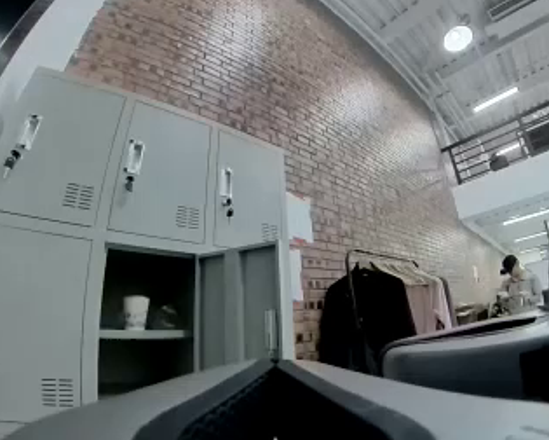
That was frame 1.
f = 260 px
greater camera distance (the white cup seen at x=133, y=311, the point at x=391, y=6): the point at x=391, y=6
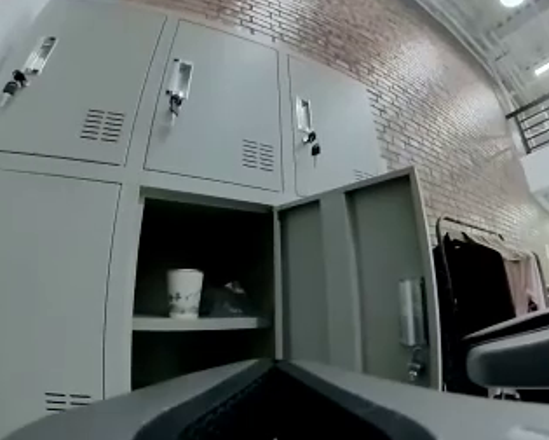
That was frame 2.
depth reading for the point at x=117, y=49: 0.44 meters
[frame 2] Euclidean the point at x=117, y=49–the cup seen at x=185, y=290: 0.51 meters
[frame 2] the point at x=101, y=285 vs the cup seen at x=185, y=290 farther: the cup seen at x=185, y=290
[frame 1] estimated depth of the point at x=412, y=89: 4.91 meters
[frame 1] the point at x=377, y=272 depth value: 1.50 meters
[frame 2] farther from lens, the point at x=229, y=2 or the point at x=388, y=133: the point at x=388, y=133
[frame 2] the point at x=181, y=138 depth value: 0.46 meters
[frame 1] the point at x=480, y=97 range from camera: 4.83 meters
